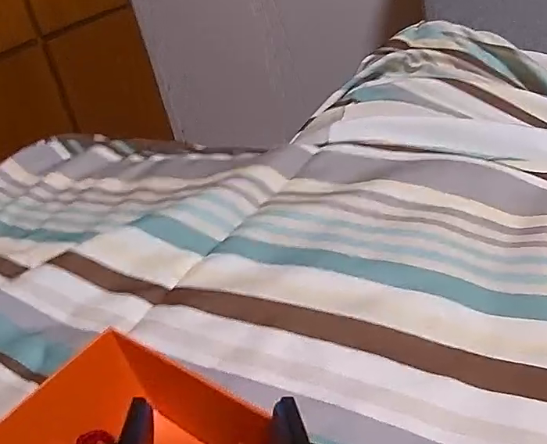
[INFO] nearest pick (the point at (144, 312), the point at (21, 192)): The point at (144, 312)
[INFO] extra depth of the point at (308, 277) over the point at (375, 327): 1.6 in
[INFO] distance the point at (461, 235) to the point at (21, 192): 18.1 in
[INFO] which nearer the point at (461, 235) or the point at (437, 374): The point at (437, 374)
[INFO] sensor-to-point at (377, 113) distance: 19.4 in
